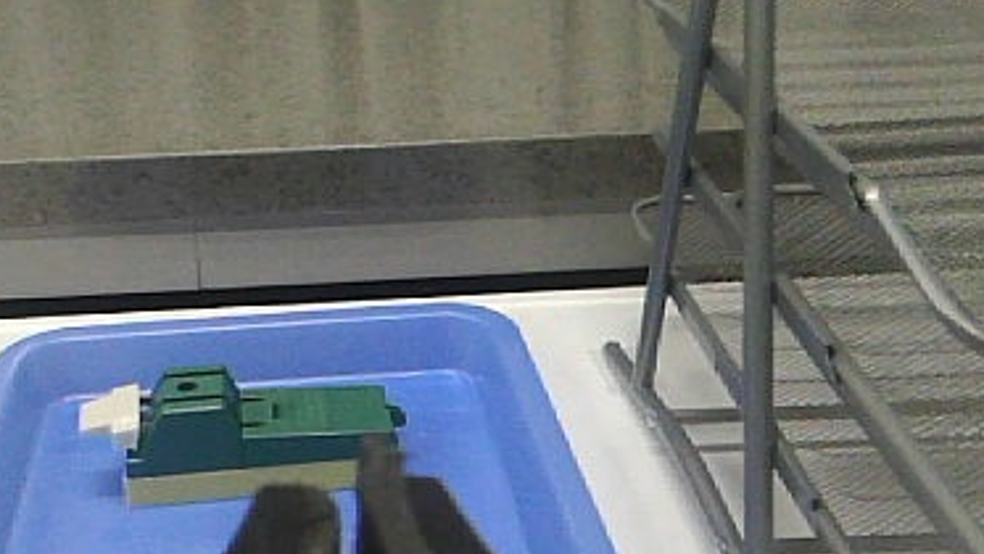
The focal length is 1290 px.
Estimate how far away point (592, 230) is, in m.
0.74
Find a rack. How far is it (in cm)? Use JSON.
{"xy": [932, 296], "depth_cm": 35.3}
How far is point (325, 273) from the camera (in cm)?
75.0
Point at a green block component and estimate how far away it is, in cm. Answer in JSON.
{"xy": [222, 436], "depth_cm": 55.2}
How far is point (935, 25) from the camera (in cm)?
64.0
